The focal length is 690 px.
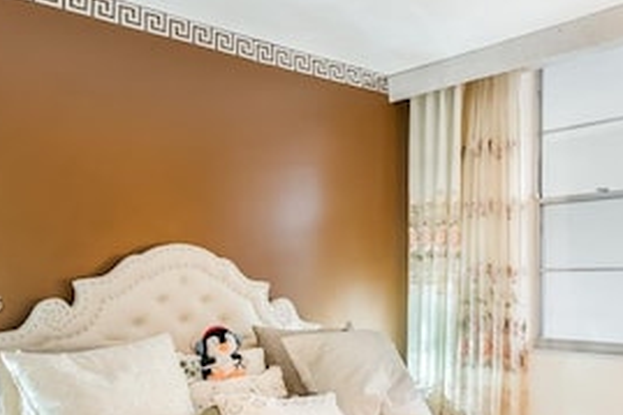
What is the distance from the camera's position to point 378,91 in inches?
176

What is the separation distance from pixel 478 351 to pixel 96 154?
2.19 metres

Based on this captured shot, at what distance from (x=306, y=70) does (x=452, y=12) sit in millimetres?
1046

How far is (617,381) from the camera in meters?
3.19

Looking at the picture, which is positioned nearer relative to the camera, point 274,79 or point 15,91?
point 15,91

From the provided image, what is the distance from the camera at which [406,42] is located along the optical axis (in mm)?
3858

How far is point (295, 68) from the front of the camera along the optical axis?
4.13 metres

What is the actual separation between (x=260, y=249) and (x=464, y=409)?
1470 millimetres

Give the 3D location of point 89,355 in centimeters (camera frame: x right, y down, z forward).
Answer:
(-81, 57, 276)

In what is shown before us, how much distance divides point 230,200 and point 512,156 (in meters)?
1.55

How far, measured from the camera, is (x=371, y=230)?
4.35 metres

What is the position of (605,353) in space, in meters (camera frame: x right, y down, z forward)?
(1.53, 0.75, 3.36)

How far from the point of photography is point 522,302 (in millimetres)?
3677

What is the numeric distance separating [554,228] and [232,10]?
2029 millimetres

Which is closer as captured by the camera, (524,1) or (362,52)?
(524,1)

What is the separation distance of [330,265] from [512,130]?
131cm

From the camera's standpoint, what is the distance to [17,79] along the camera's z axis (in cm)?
330

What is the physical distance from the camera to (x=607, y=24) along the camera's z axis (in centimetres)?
319

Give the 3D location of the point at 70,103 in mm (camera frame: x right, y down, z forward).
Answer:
(-1014, -430, 3407)

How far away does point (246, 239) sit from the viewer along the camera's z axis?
3.84 meters

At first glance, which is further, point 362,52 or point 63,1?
point 362,52
